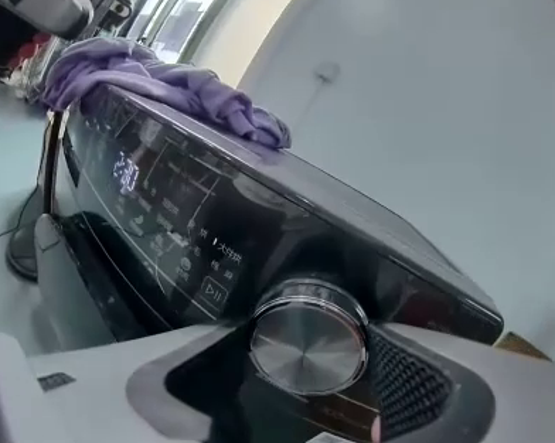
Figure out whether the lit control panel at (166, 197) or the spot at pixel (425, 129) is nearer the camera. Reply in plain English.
The lit control panel at (166, 197).
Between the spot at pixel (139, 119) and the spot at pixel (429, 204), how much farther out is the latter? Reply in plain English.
About 531 mm.
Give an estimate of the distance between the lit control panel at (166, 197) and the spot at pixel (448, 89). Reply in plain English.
My estimate is 935 mm.
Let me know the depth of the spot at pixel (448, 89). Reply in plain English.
Close to 554 mm.
